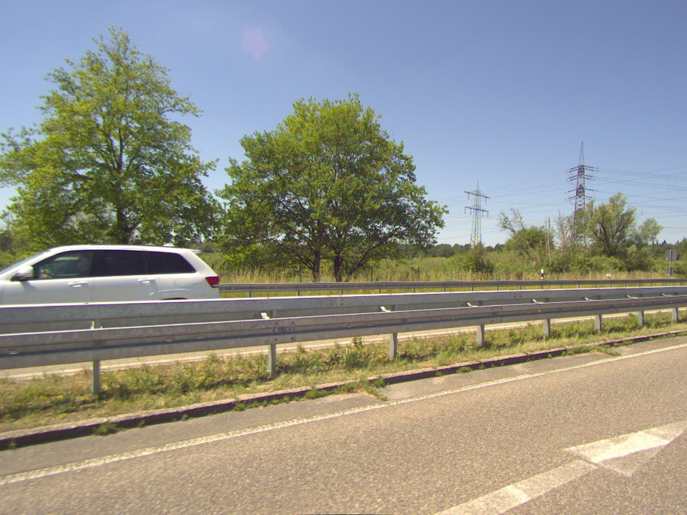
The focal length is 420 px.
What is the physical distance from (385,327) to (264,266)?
10.2 ft

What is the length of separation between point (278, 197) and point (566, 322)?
1938 cm

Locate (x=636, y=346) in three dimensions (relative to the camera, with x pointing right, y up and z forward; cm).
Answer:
(528, -155, 756)

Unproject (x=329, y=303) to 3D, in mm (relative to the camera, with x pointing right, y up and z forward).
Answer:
(-198, -619, 5896)

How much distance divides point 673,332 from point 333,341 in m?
7.93

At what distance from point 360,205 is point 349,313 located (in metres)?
17.5

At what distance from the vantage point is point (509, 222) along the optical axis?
48.0 meters

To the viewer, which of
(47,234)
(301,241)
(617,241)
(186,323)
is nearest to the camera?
(186,323)

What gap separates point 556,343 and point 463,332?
1618 millimetres

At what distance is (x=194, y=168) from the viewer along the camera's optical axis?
20352 millimetres

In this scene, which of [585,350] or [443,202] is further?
[443,202]

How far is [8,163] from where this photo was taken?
2109 cm

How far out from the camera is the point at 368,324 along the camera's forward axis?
5.95 meters

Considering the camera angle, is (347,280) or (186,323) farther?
(347,280)

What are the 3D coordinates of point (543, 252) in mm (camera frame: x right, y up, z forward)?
(21711, 541, 45688)

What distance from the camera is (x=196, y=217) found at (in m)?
22.8

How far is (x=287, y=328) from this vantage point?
5319 millimetres

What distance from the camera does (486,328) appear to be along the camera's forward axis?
8711 millimetres

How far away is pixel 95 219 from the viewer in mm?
23251

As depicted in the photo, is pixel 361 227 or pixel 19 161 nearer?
pixel 19 161

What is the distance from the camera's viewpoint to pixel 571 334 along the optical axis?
25.9 feet

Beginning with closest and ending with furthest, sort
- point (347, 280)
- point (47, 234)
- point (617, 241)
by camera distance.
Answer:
point (347, 280)
point (47, 234)
point (617, 241)

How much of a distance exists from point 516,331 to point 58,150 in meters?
21.2
